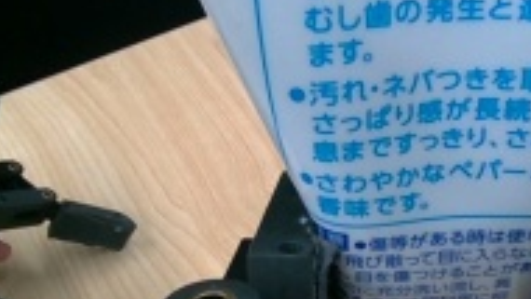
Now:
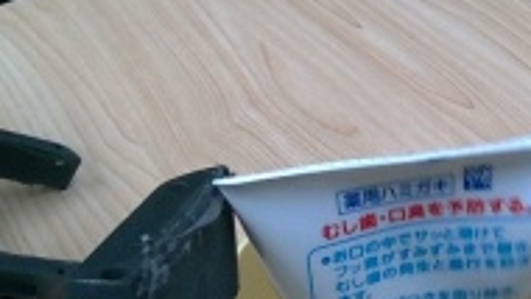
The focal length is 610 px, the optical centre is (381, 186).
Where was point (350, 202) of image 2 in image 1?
moved
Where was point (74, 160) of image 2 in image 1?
[130, 226]
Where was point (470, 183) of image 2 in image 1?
moved
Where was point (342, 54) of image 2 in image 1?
hidden
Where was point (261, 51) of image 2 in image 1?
hidden
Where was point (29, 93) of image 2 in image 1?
[88, 158]
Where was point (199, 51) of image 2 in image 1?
[237, 122]
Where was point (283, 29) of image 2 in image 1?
hidden
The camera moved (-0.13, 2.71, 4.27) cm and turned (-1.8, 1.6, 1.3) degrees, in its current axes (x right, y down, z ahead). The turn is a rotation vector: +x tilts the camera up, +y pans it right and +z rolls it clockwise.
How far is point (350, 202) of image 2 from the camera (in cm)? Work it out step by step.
Same point in image 1: it moved, so can't triangulate
Depth ≈ 8.2 cm
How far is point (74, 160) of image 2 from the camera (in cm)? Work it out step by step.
Same point in image 1: (130, 226)
Lens distortion: small
Without the rotation = (130, 226) rotated by (1.8, -1.6, -1.3) degrees = (111, 213)
Disparity in y = 213 − 160 = 53 px
Pixels from centre = 213 − 186 = 27 px
Depth = (focal length × move down − pixels from centre × move ahead) ÷ disparity = (610 × 2.71 − 27 × 4.27) ÷ 53 = (1653.1 − 115.29) ÷ 53 = 1537.81 ÷ 53 = 29.0 cm
